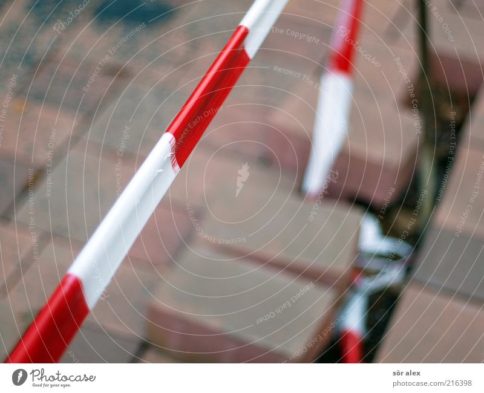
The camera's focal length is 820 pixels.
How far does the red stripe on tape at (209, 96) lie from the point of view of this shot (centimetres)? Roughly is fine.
60
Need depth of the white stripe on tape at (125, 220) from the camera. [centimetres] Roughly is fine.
56
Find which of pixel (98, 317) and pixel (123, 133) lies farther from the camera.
pixel (123, 133)
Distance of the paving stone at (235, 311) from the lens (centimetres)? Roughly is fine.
74
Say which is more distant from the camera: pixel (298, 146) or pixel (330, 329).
pixel (298, 146)
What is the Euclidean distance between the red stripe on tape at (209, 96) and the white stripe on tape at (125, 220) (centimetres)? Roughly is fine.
11
